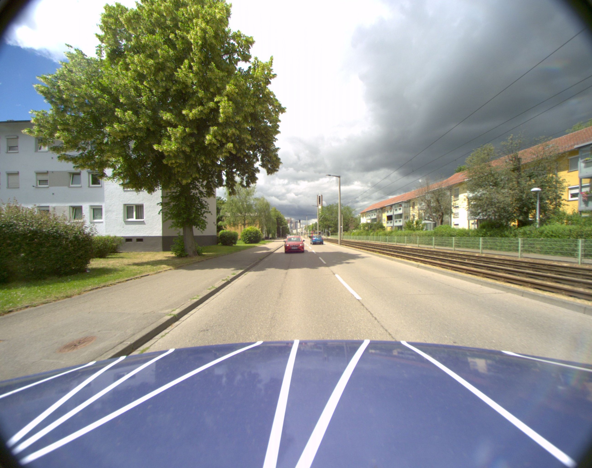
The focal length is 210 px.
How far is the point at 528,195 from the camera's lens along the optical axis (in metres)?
13.7

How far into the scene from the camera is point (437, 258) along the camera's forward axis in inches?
555

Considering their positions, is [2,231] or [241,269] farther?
[241,269]

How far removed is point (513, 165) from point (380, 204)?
154ft

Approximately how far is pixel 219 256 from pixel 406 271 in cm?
1128

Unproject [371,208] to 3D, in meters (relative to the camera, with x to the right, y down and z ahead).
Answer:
(23.42, -8.63, 65.01)

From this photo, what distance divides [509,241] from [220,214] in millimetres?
47430

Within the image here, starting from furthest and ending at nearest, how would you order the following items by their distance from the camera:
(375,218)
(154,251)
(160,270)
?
1. (375,218)
2. (154,251)
3. (160,270)

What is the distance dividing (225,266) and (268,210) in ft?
118

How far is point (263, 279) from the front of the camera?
806 centimetres

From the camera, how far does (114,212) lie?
48.4ft

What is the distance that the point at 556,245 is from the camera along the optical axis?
12.0 meters

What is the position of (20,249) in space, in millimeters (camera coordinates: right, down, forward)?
(-7414, 357, 5575)

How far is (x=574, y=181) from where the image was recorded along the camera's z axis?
18.2 metres

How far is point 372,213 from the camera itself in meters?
59.9

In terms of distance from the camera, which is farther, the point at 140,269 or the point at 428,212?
the point at 428,212

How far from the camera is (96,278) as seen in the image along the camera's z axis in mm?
7111

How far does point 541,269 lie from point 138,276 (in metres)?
17.4

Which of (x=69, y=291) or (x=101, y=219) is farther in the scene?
(x=101, y=219)

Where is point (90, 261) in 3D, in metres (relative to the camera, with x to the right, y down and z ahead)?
(-7.45, 0.90, 7.48)

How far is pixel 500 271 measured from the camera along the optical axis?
27.7 ft

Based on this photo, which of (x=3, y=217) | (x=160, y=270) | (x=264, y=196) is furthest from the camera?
(x=264, y=196)

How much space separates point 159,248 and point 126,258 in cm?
242
